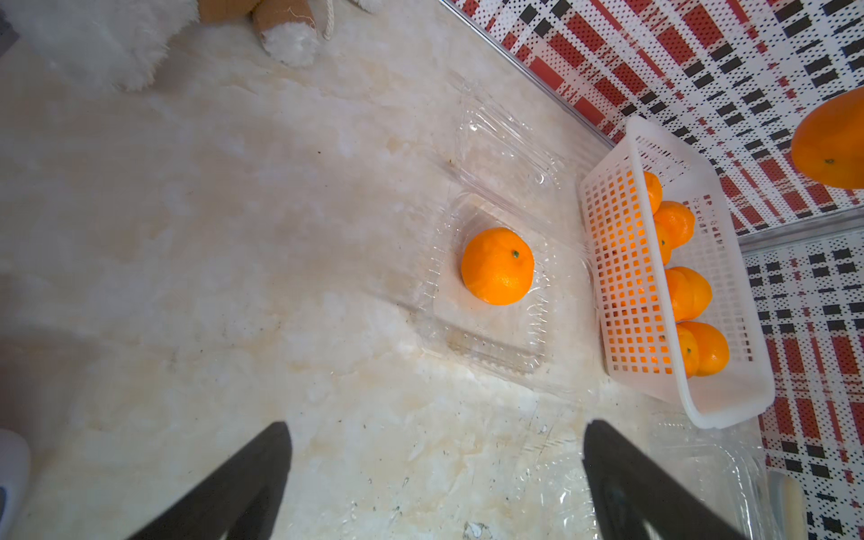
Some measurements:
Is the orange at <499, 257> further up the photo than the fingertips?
Yes.
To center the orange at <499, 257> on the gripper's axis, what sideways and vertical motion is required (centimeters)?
The in-plane displacement from the gripper axis to the orange at <499, 257> amounts to 5.9 centimeters to the right and 3.2 centimeters down.
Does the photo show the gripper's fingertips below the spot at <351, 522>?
No.
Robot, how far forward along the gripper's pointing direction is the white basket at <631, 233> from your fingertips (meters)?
About 0.283 meters, forward only.
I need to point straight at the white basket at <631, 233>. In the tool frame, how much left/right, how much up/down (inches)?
Move the gripper 9.3 inches to the right and 1.7 inches down.
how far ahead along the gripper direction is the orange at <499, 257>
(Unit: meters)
0.192 meters along the approach axis.
